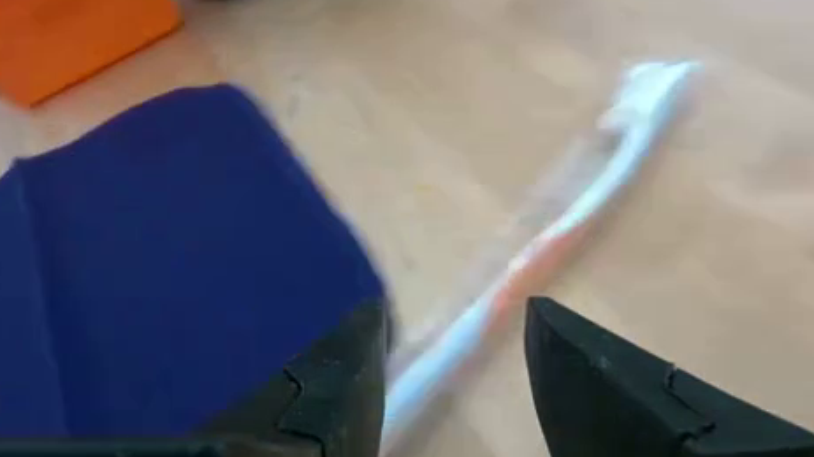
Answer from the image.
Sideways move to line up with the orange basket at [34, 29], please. 170 mm left, approximately.
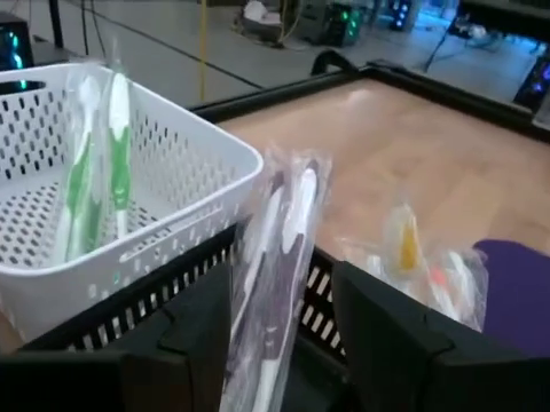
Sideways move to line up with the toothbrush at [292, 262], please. 11 mm right, approximately.
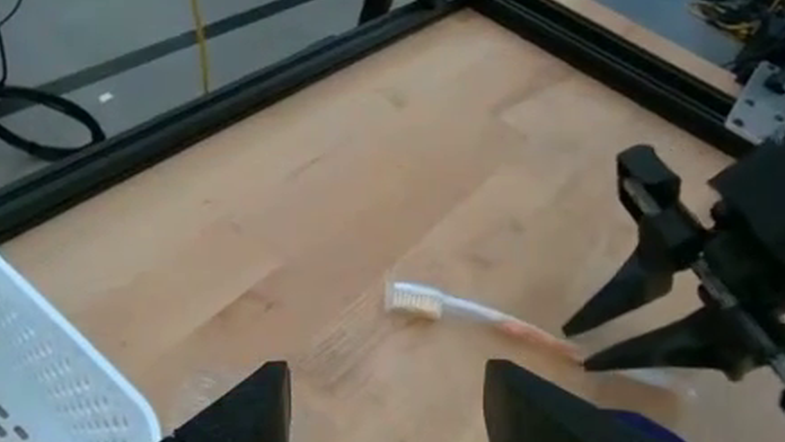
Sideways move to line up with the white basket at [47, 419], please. 136 mm left, approximately.
